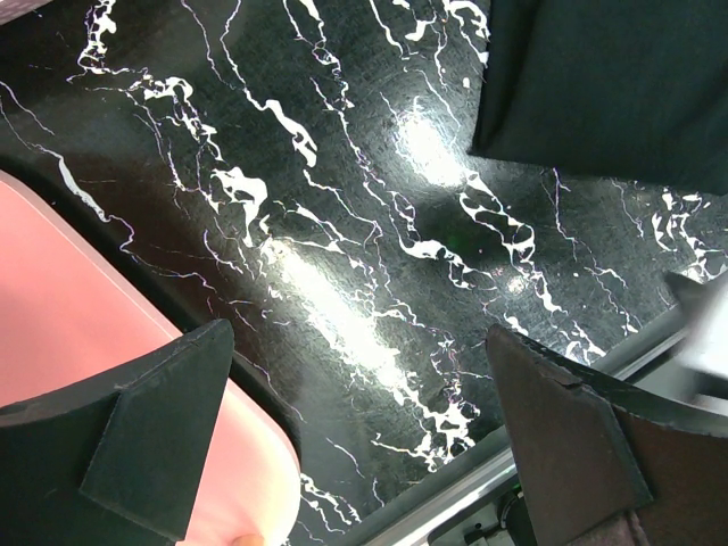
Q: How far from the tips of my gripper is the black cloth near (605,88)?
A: Distance is 294 millimetres.
